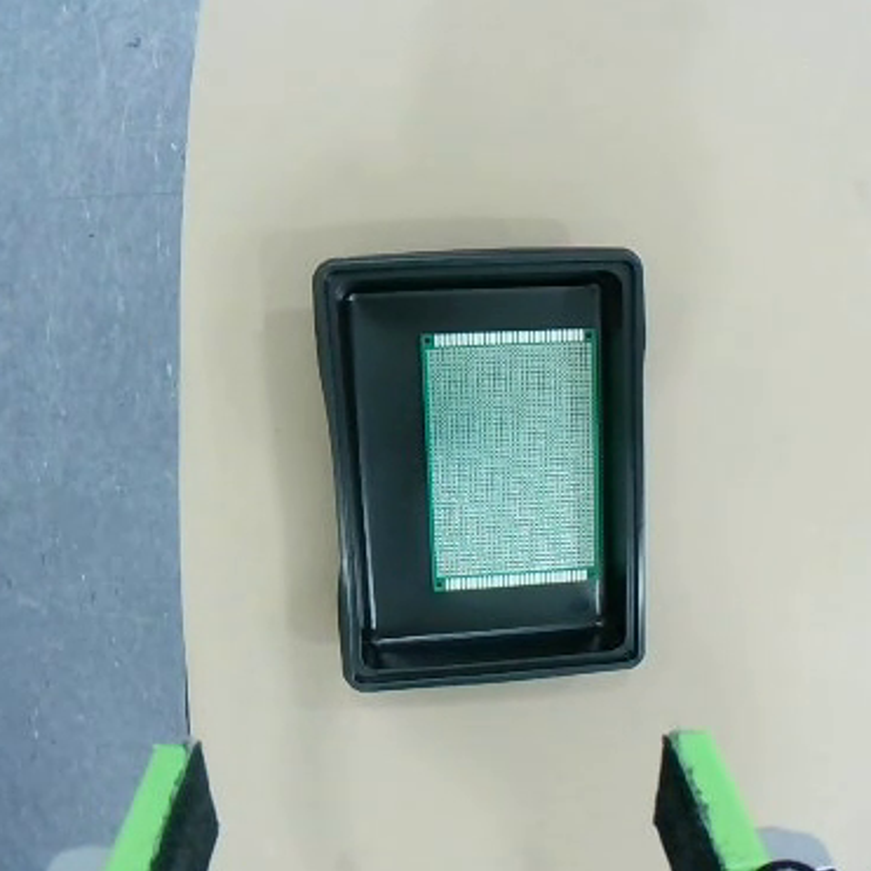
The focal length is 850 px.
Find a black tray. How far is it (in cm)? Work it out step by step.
Position in the image: (412, 635)
Edge pixels: (476, 253), (501, 679)
Size in pixels = sqrt((501 - 476)**2 + (679 - 253)**2) = 427 px
Physical size ~ 18.9 cm
Distance from the camera = focal length * physical size / size in pixels = 850 * 18.9 / 427 = 37.6 cm
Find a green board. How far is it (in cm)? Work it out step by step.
Position in the image: (510, 397)
Edge pixels: (508, 333), (519, 586)
Size in pixels = sqrt((519 - 508)**2 + (586 - 333)**2) = 253 px
Physical size ~ 11.9 cm
Distance from the camera = focal length * physical size / size in pixels = 850 * 11.9 / 253 = 40.0 cm
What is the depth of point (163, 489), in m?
1.26
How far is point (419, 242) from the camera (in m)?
0.37
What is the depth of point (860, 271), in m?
0.39
